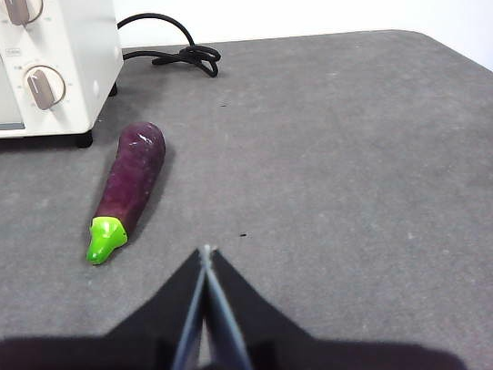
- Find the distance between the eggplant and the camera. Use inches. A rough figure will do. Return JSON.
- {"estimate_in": 13}
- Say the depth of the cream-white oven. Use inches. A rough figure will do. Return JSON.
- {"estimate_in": 14}
